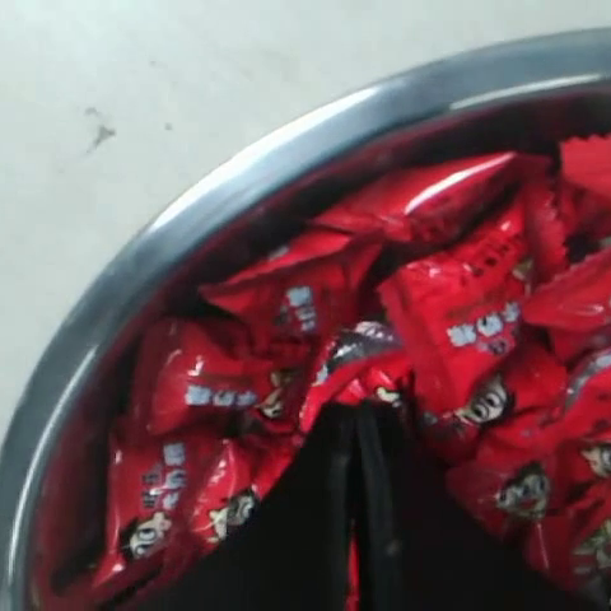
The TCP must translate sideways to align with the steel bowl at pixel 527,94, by 2.5 cm to the right.
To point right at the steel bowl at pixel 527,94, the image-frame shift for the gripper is up.
